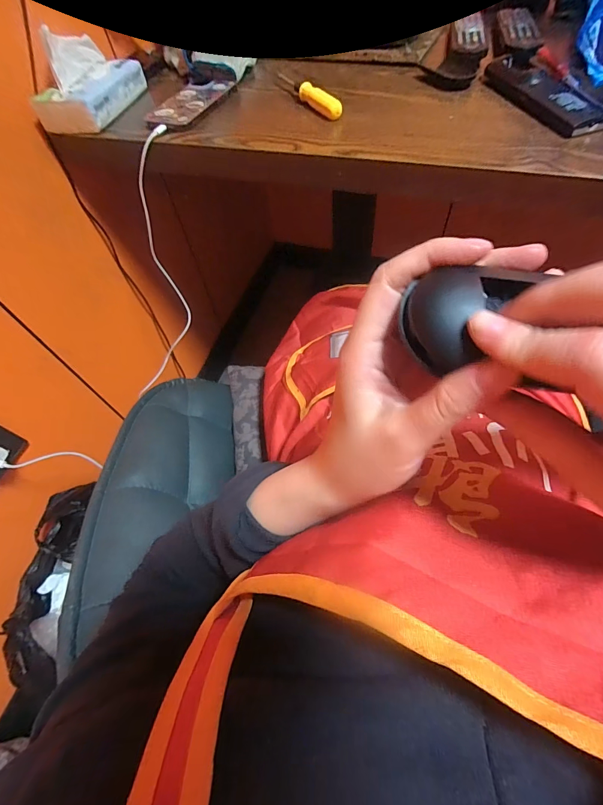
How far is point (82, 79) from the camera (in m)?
0.440
